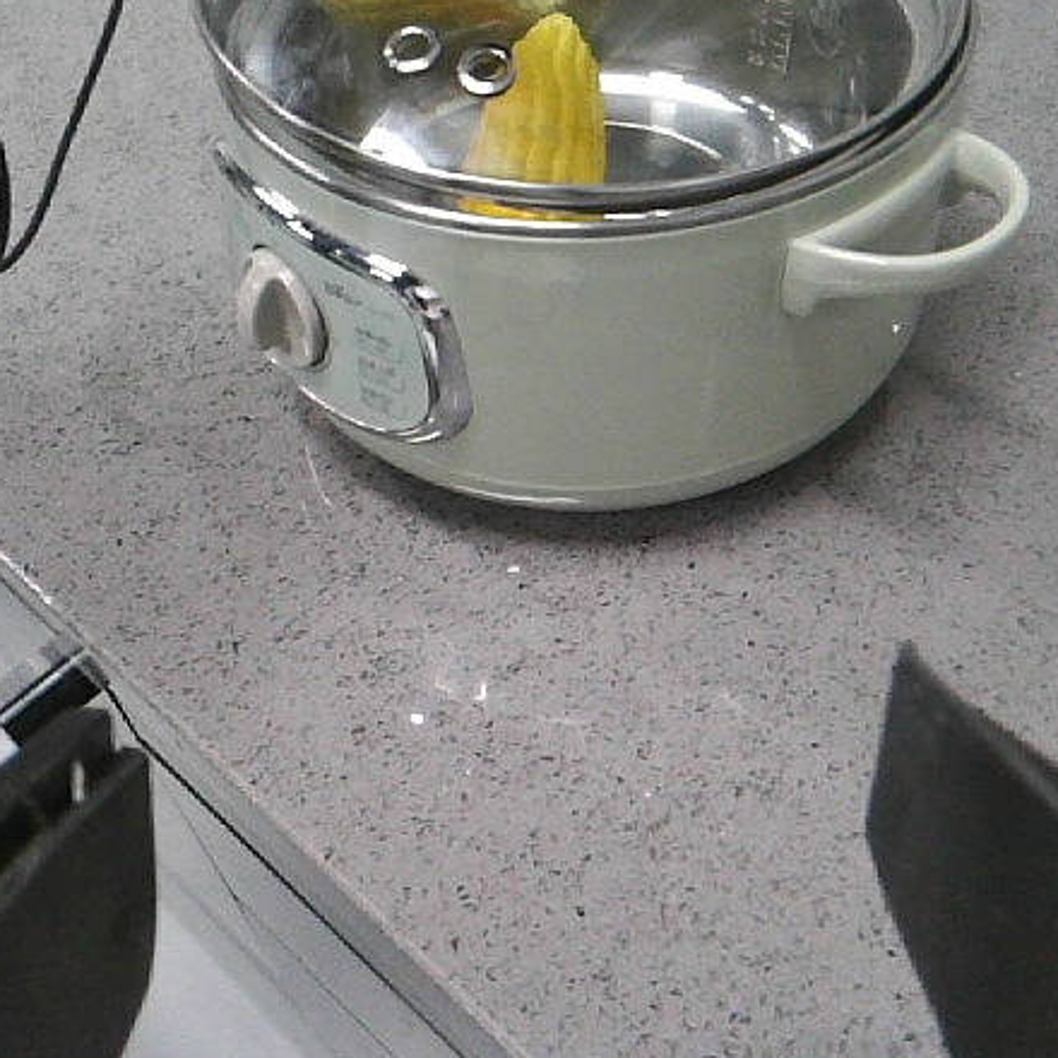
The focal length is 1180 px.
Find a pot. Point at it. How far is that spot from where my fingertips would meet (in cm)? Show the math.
Where the fingertips would meet: at (510, 787), depth ≈ 11.7 cm
Pot: at (592, 188), depth ≈ 30.7 cm
Forward = object depth − fingertip depth = 30.7 − 11.7 = 19.0 cm
Right of the fingertips ≈ 2.6 cm
Down from the fingertips ≈ -10.3 cm
Straight-line distance = √(forward² + right² + down²) = √(19.0² + 2.6² + (-10.3)²) = 21.8 cm
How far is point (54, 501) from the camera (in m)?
0.439
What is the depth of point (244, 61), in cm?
37.7
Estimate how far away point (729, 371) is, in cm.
34.6
